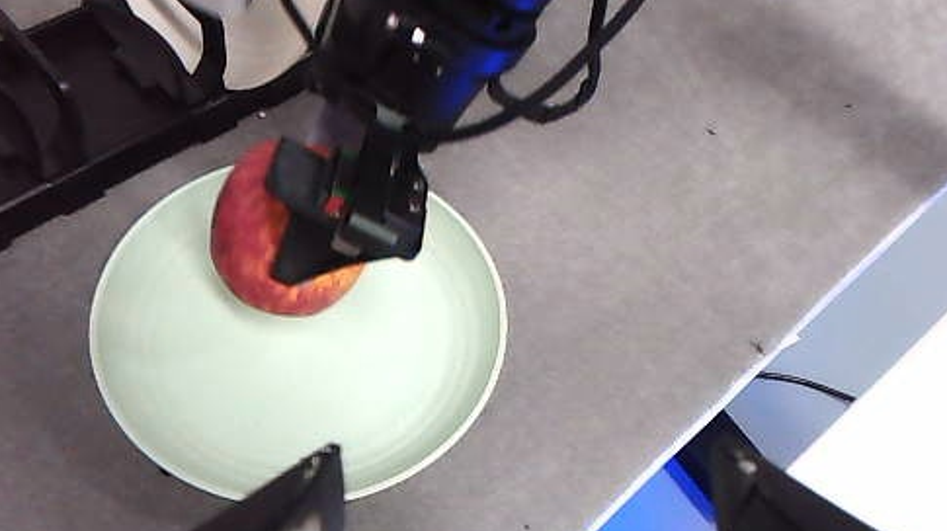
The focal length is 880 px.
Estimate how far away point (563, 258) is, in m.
0.52
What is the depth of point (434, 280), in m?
0.48
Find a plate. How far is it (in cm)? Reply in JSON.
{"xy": [401, 387], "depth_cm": 45.0}
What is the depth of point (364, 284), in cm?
47.6
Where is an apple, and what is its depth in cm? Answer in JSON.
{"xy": [264, 243], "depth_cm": 40.8}
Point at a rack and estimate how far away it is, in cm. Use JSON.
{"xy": [28, 114], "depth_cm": 47.3}
